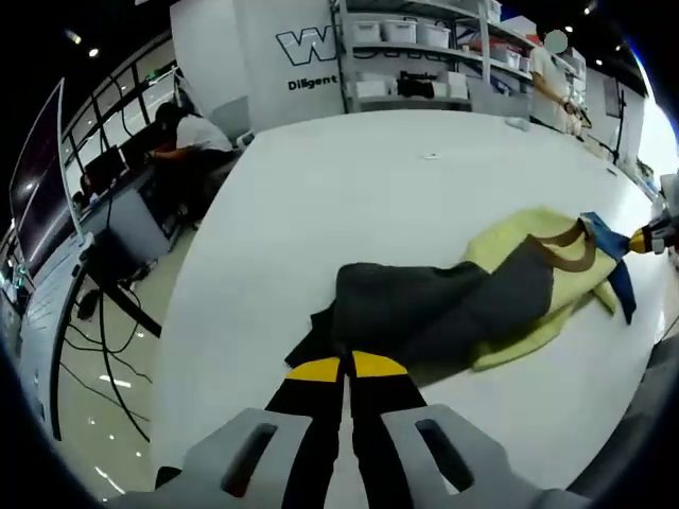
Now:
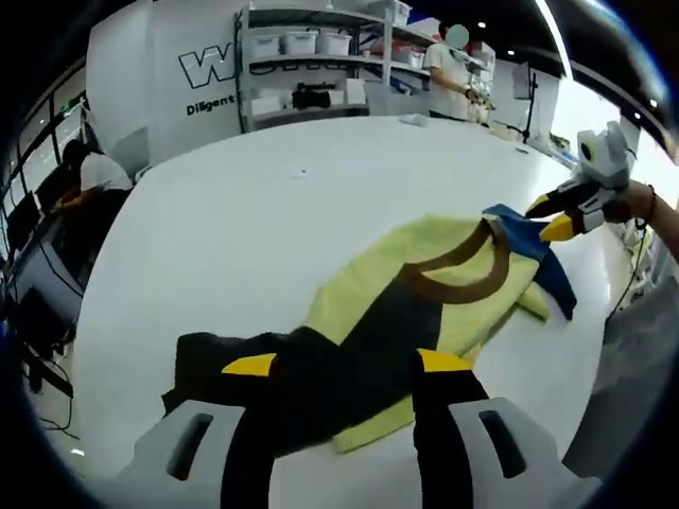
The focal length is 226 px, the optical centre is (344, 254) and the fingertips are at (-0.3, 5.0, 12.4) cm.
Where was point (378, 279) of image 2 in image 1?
[511, 241]
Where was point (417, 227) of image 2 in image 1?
[535, 213]
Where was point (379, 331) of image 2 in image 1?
[514, 273]
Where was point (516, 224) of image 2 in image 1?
[603, 230]
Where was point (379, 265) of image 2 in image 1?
[511, 231]
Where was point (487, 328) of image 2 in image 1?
[576, 297]
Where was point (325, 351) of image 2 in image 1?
[479, 281]
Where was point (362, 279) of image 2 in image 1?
[500, 237]
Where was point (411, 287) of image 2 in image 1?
[534, 249]
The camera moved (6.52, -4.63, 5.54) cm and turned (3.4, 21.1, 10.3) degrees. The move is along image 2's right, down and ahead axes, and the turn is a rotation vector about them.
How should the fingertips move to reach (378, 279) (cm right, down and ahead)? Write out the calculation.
Match in image 1: (511, 241)
Lens distortion: too large to triangulate
Estimated depth ≈ 19.4 cm
Right of the camera = (x − centre x) × depth ÷ focal length = (378 − 344) × 19.4 ÷ 226 = 2.9 cm
Down from the camera = (y − centre y) × depth ÷ focal length = (279 − 254) × 19.4 ÷ 226 = 2.1 cm
From the fingertips = (right, down, depth) − fingertips = (2.9, 2.1, 19.4) − (-0.3, 5.0, 12.4) = (3.2, -2.9, 7.0) cm
Would closing now pinch that exact spot? no
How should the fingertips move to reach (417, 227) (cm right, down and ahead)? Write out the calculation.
Match in image 1: (535, 213)
Lens distortion: too large to triangulate
Estimated depth ≈ 23.6 cm
Right of the camera ≈ 7.9 cm
Down from the camera ≈ -3.0 cm
From the fingertips = (right, down, depth) − fingertips = (7.9, -3.0, 23.6) − (-0.3, 5.0, 12.4) = (8.2, -8.0, 11.2) cm
Would closing now pinch that exact spot? no
